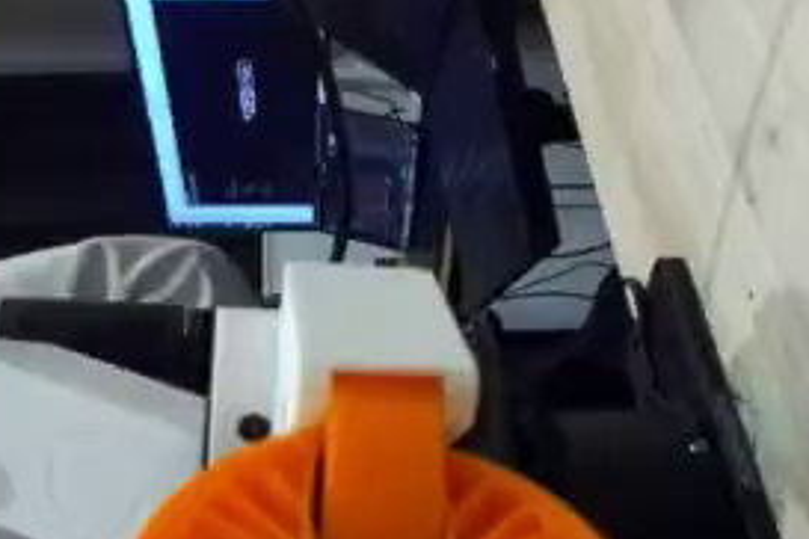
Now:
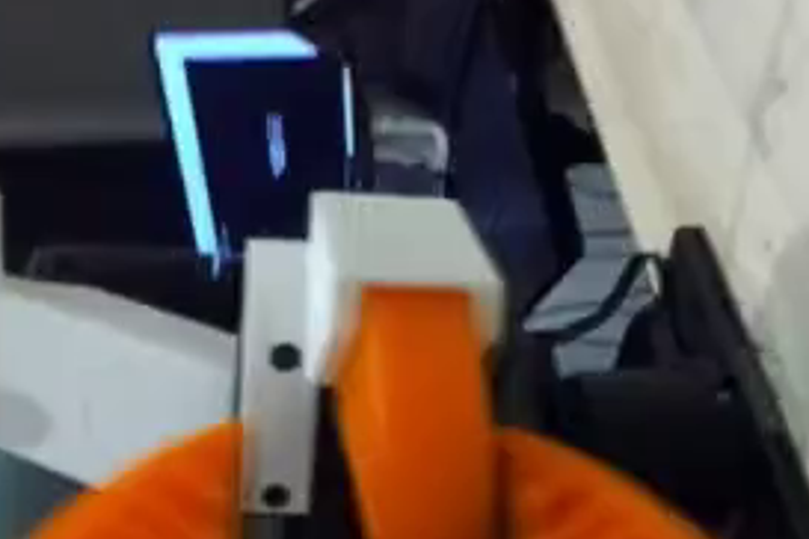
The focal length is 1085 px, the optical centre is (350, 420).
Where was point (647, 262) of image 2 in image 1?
[626, 286]
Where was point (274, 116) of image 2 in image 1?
[244, 64]
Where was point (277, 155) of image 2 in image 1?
[247, 103]
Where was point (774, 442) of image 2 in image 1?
[749, 498]
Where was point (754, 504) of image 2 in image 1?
out of view
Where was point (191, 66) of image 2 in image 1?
[158, 7]
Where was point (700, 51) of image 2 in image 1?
[687, 77]
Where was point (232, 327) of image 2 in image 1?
[201, 390]
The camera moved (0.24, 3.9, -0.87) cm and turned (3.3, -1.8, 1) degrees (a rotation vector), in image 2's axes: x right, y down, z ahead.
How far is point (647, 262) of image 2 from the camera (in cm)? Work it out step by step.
Match in image 1: (626, 286)
Lens distortion: small
With the camera's turn undone = (626, 286) rotated by (-3.3, 1.8, -1) degrees = (659, 343)
Disparity in y = 343 - 262 = 81 px
Pixels from centre = 343 - 420 = -77 px
Depth = (focal length × move down - pixels from centre × move ahead) / disparity = (1085 × 3.9 - (-77) × (-0.87)) / 81 = (4231.5 - 66.99) / 81 = 4164.51 / 81 = 51.4 cm
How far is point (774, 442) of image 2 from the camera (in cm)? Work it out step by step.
Match in image 1: (749, 498)
Lens distortion: small
With the camera's turn undone = (749, 498) rotated by (-3.3, 1.8, -1) degrees = (792, 555)
Disparity in y = 555 - 442 = 113 px
Pixels from centre = 555 - 420 = 135 px
Depth = (focal length × move down - pixels from centre × move ahead) / disparity = (1085 × 3.9 - 135 × (-0.87)) / 113 = (4231.5 - (-117.45)) / 113 = 4348.95 / 113 = 38.5 cm
